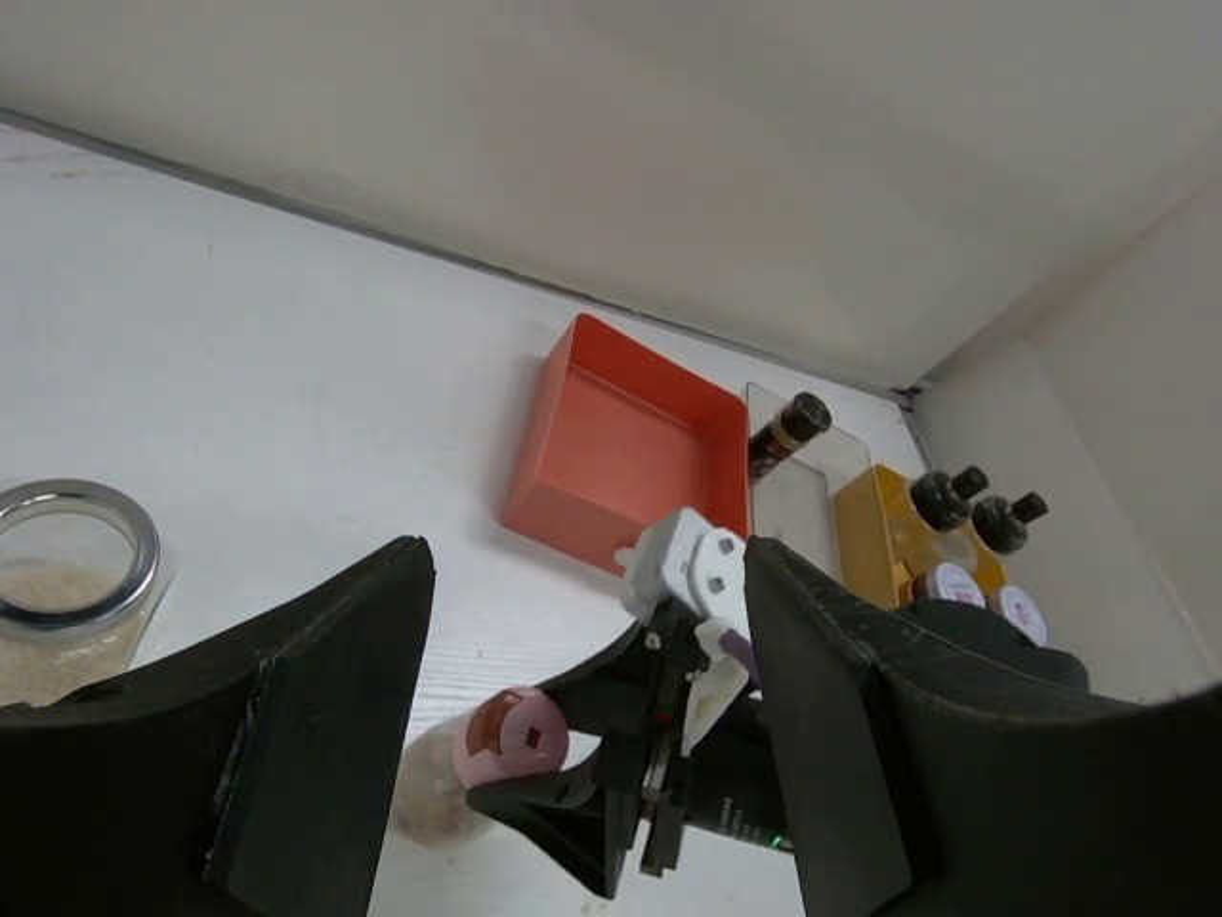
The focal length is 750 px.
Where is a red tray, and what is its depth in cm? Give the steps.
Location: (631, 440)
Edges: (531, 414), (747, 506)
Size in pixels = sqrt((747 - 531)**2 + (506 - 414)**2) = 235 px
Real size ~ 19.5 cm
Depth = focal length * real size / size in pixels = 750 * 19.5 / 235 = 62.2 cm
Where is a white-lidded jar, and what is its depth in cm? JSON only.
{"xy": [1024, 610], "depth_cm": 68.5}
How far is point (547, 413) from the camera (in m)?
0.572
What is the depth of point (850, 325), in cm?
88.9
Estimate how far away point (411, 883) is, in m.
0.397
